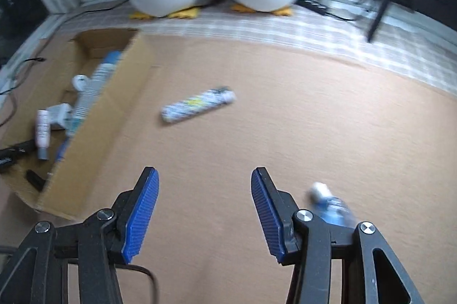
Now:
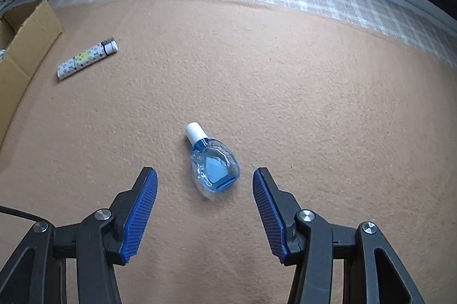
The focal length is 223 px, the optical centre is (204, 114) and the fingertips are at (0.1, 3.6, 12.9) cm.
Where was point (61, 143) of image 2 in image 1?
[180, 194]
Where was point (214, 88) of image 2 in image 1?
[330, 149]
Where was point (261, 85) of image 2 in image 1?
[365, 147]
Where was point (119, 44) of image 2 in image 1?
[236, 94]
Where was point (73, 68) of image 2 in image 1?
[187, 115]
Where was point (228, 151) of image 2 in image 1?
[346, 206]
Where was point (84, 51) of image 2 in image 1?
[195, 96]
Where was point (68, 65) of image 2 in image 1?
[178, 110]
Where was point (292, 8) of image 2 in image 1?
[378, 66]
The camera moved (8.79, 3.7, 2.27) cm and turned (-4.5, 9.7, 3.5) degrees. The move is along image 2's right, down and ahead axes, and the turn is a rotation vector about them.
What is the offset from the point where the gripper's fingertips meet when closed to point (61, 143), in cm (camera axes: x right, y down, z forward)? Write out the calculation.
Match in image 1: (180, 194)
Lens distortion: too large to triangulate
Depth by eye ≈ 18.9 cm
Right of the camera ≈ -14.3 cm
Down from the camera ≈ 2.9 cm
From the fingertips = (right, down, depth) − fingertips = (-14.3, 2.9, 18.9) − (0.1, 3.6, 12.9) = (-14.4, -0.7, 6.0) cm
Between the fingers? no
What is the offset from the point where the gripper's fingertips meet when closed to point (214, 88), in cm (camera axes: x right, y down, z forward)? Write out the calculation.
Match in image 1: (330, 149)
Lens distortion: too large to triangulate
Depth by eye ≈ 20.3 cm
Right of the camera = (x − centre x) × depth / focal length = (214 − 204) × 20.3 / 223 = 0.9 cm
Down from the camera = (y − centre y) × depth / focal length = (88 − 114) × 20.3 / 223 = -2.4 cm
From the fingertips = (right, down, depth) − fingertips = (0.9, -2.4, 20.3) − (0.1, 3.6, 12.9) = (0.8, -6.0, 7.4) cm
Between the fingers? no
